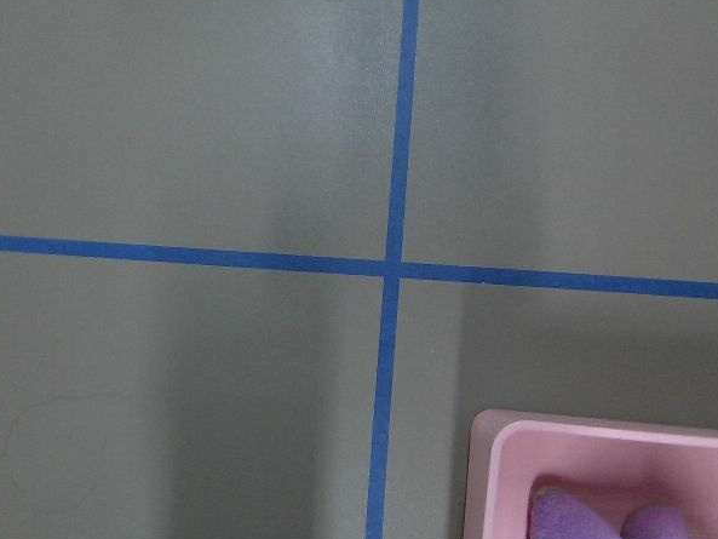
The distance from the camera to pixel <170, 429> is thirty-four centimetres.
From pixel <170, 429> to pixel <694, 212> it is thirty-five centimetres.
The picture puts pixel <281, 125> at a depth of thirty-six centimetres.
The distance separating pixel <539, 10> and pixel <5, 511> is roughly forty-six centimetres.
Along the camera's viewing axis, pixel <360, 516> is thirty-four centimetres out.
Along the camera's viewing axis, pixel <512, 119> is thirty-six centimetres out.
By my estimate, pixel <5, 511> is thirty-four centimetres from the camera.
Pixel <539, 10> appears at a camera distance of thirty-six centimetres.
